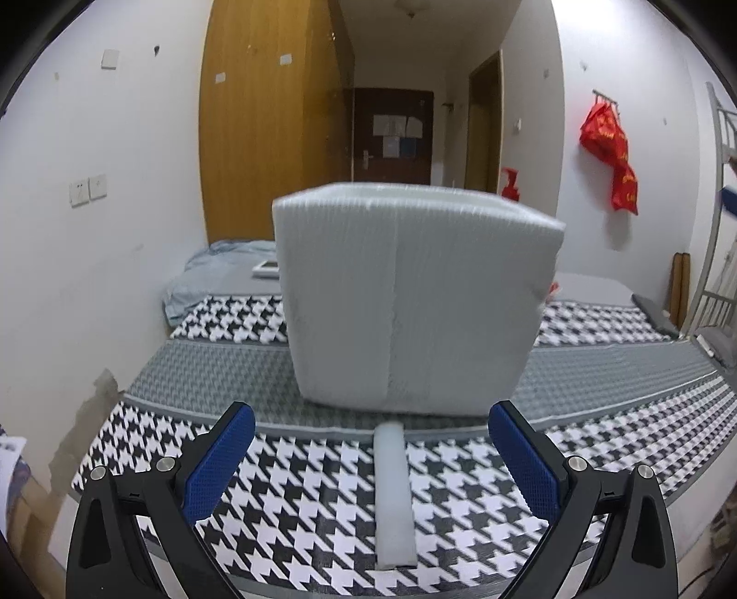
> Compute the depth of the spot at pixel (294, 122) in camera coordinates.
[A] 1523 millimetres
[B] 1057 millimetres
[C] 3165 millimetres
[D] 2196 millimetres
B
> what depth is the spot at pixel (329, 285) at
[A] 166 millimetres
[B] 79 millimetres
A
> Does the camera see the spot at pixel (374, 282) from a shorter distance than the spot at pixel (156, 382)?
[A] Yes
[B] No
A
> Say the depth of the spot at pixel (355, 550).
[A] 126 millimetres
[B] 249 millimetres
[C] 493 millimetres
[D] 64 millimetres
A
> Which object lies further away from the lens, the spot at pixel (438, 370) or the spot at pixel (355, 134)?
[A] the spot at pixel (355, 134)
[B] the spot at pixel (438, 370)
A
